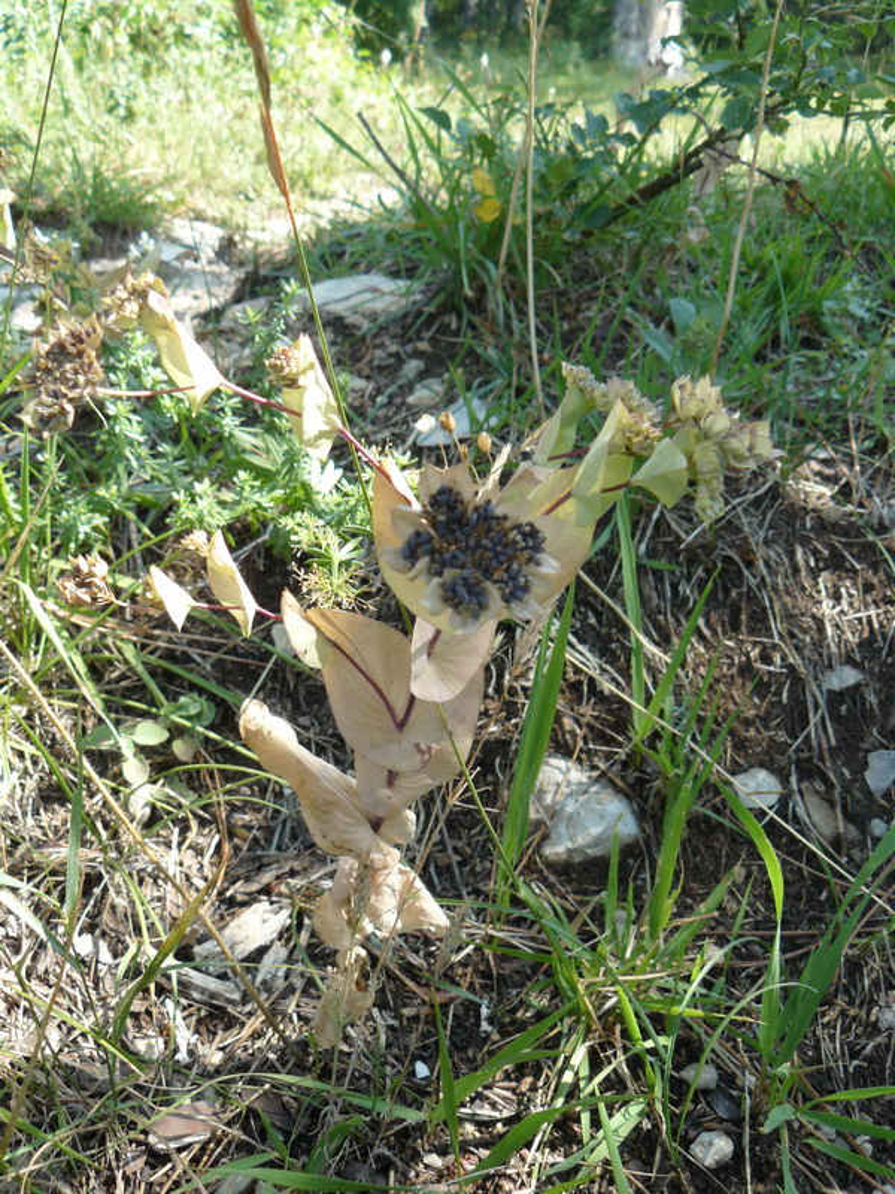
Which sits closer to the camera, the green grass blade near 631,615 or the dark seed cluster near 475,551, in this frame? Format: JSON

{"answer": "dark seed cluster"}

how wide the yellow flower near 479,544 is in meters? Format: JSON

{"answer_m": 0.07}

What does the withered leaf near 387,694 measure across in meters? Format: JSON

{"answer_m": 0.06}

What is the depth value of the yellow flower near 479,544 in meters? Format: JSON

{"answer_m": 0.39}

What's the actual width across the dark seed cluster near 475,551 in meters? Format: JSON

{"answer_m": 0.04}

